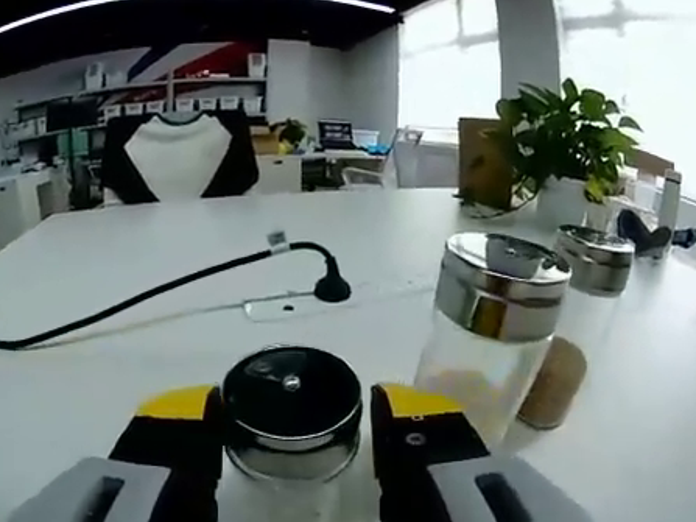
| sensor-to-spot at x=178, y=352 distance (cm) | 22 |
| nearer item, the worktop located at x=101, y=387 vs the spot at x=369, y=248 | worktop located at x=101, y=387 |
| the spot at x=321, y=237 camera depth (cm) | 52 |
